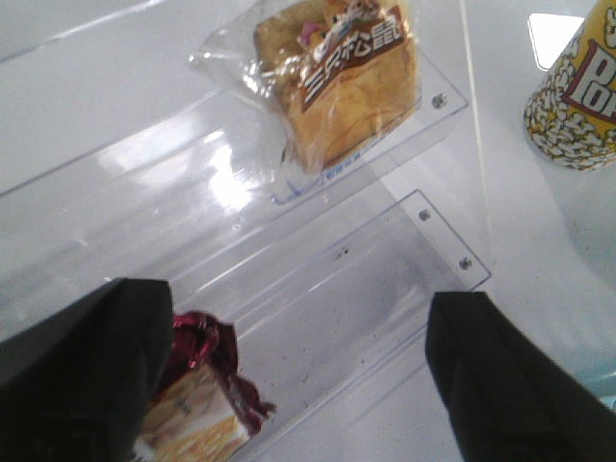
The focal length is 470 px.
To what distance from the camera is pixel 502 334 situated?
0.09m

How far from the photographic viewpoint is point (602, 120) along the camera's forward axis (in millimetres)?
347

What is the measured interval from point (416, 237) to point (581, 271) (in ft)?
0.42

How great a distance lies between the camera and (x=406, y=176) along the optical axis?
38.9cm

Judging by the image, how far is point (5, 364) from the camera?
73 millimetres

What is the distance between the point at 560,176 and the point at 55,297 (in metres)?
0.40

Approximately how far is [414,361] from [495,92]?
0.26 metres

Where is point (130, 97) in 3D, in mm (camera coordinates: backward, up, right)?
(-395, 93, -148)

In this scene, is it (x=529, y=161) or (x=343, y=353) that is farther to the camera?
(x=529, y=161)

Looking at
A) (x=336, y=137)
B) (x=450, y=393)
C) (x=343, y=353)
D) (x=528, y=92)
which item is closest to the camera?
(x=450, y=393)

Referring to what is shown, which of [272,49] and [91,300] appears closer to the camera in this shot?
[91,300]

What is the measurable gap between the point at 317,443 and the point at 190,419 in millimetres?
116

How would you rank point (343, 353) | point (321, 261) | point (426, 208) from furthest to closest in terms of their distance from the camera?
point (426, 208) > point (321, 261) > point (343, 353)

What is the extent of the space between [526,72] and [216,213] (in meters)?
0.32

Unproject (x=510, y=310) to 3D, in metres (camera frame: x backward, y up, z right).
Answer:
(-0.347, -0.074, 0.147)

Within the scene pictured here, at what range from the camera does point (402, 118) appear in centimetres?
25.9

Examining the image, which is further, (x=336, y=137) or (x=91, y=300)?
(x=336, y=137)

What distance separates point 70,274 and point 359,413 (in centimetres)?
21.5

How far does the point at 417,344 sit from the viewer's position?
0.33 metres

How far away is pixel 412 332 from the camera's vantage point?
0.33 m

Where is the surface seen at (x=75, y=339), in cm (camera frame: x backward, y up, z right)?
(-8.4, -2.3, -4.1)

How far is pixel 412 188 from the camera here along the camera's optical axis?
384 mm

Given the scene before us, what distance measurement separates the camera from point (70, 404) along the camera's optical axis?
0.07 m
